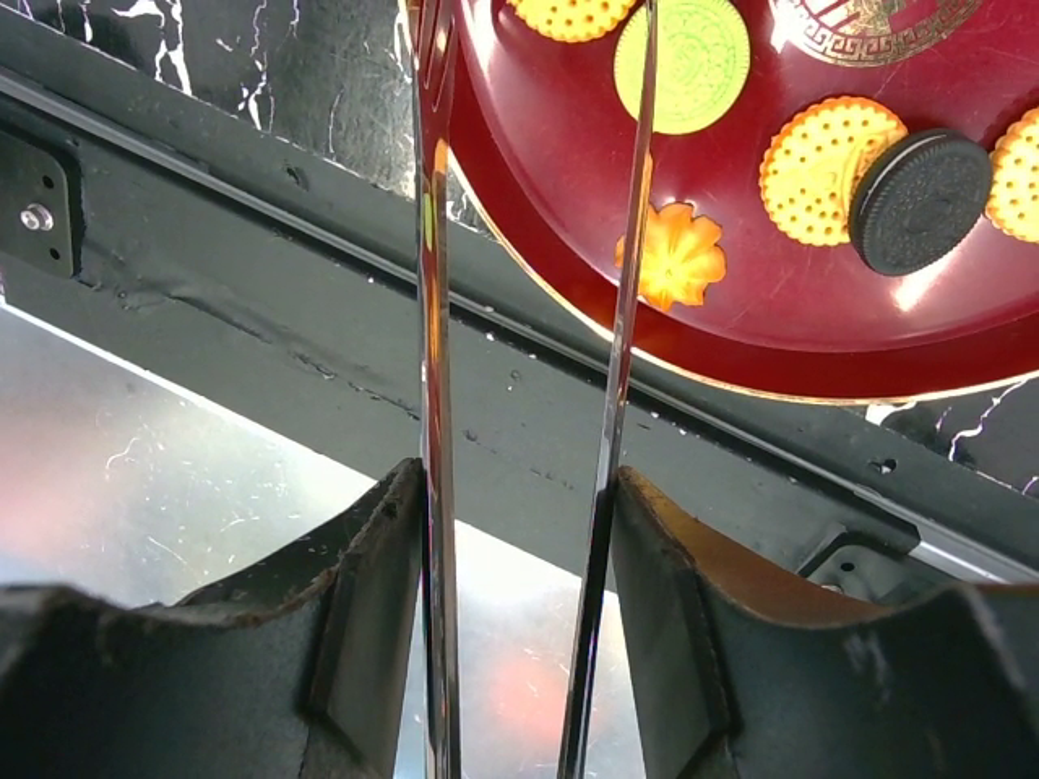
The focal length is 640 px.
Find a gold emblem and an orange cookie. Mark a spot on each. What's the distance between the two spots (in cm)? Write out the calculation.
Gold emblem: pixel (853, 33), depth ≈ 20.3 cm
Orange cookie: pixel (814, 166), depth ≈ 21.6 cm
Difference across the image ≈ 3.9 cm
Depth difference = 21.6 - 20.3 = 1.3 cm
Total distance = sqrt(difference across the image^2 + depth difference^2) = sqrt(3.9^2 + 1.3^2) = 4.1 cm
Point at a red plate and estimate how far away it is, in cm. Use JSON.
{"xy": [802, 323], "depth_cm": 25.7}
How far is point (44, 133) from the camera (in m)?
0.304
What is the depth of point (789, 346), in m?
0.263
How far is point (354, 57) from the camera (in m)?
0.250
